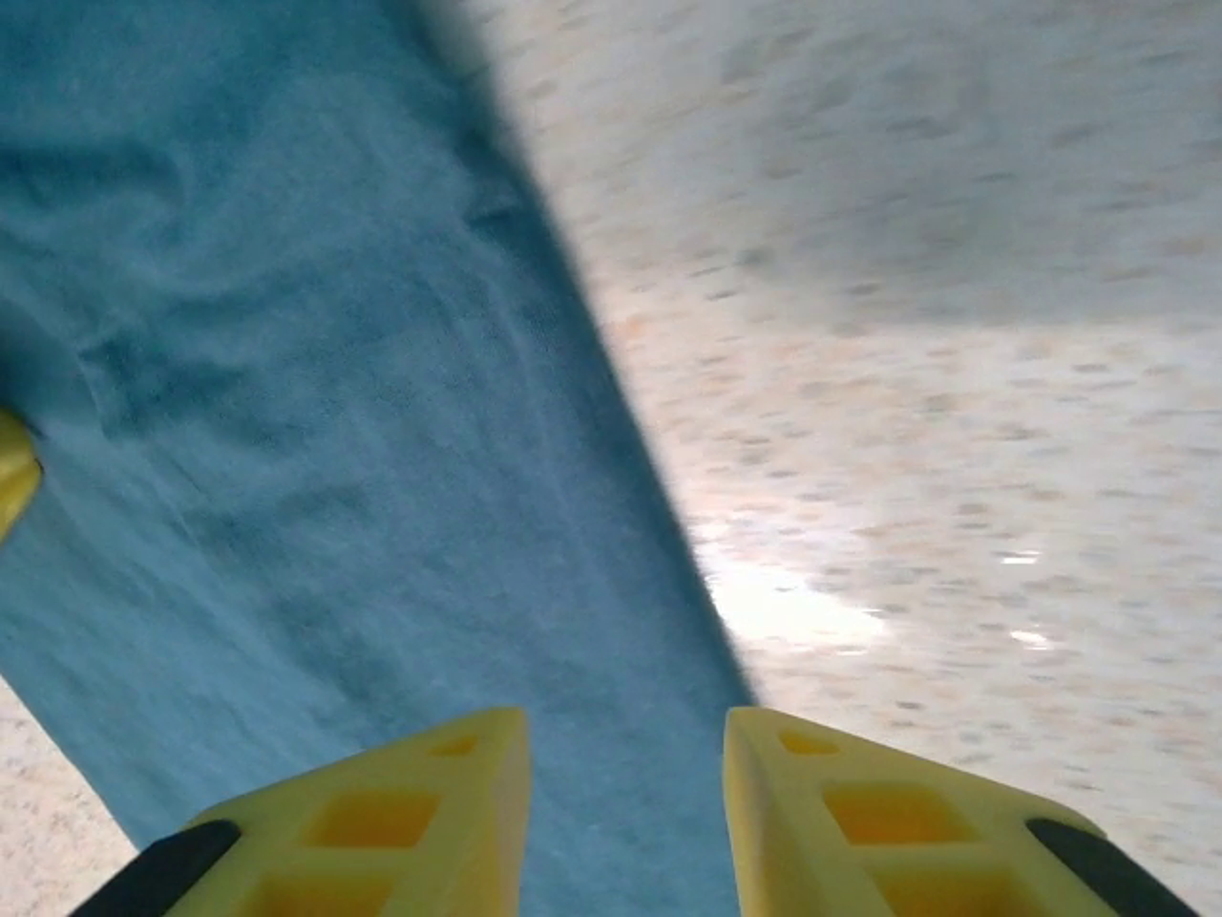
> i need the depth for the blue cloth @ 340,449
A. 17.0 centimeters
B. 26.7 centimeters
A
